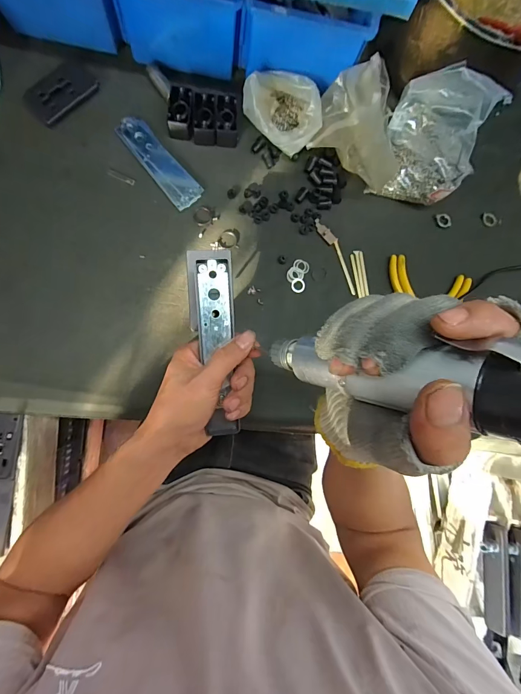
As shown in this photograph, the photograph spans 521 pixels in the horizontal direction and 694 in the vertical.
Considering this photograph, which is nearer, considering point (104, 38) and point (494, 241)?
point (104, 38)

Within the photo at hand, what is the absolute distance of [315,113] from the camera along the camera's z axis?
45.0cm

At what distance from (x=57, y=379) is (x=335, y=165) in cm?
46.9

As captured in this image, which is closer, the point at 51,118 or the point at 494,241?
the point at 51,118

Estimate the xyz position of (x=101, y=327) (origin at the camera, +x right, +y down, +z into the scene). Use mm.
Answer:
(-204, -25, 425)

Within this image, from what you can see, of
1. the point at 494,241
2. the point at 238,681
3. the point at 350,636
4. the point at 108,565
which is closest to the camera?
the point at 238,681

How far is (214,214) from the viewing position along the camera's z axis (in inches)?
18.00

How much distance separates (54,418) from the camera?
1.656ft

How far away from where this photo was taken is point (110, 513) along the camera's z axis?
1.071 feet

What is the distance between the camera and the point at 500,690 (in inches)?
9.20

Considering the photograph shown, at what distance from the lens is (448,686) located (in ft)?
0.75

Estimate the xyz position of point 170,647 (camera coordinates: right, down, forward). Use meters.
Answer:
(-0.068, 0.223, 0.247)

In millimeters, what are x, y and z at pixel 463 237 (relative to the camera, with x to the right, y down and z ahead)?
(294, -160, 503)

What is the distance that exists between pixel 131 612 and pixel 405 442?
11.47 inches

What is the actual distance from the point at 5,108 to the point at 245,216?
13.41 inches

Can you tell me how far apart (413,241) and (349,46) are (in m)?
0.25

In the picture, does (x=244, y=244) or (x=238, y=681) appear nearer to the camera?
(x=238, y=681)

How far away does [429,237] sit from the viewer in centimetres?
49.6

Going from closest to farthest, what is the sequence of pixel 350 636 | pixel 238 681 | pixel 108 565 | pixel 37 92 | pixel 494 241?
1. pixel 238 681
2. pixel 350 636
3. pixel 108 565
4. pixel 37 92
5. pixel 494 241

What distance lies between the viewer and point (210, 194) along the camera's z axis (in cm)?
45.8

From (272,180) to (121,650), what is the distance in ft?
1.72

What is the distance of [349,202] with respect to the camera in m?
0.49

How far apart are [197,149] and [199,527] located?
48.8 cm
